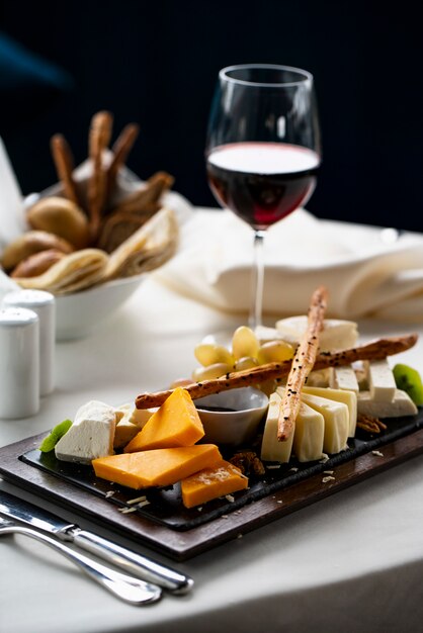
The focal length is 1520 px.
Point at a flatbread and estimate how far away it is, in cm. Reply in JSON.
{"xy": [70, 273], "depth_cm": 118.8}
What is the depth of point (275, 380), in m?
1.05
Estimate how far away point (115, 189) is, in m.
1.41
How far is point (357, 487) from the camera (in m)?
0.98
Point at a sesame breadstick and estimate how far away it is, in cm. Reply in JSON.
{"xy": [302, 365], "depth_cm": 101.2}
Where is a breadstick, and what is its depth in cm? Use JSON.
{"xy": [283, 370], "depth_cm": 103.3}
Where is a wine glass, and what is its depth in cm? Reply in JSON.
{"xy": [262, 151], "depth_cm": 117.6}
